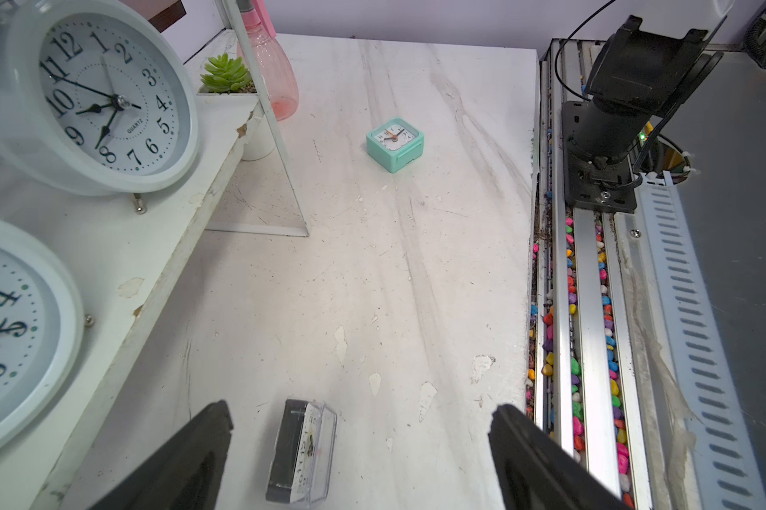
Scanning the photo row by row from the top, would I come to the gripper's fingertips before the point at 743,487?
yes

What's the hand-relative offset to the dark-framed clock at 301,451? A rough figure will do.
left: 43 millimetres, down: 112 millimetres and forward: 58 millimetres

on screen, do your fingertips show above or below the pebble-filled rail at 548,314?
below

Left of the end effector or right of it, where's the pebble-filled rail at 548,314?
right

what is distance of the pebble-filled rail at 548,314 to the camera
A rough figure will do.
about 301 millimetres

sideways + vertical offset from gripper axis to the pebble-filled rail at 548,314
right: 191 millimetres and down: 98 millimetres

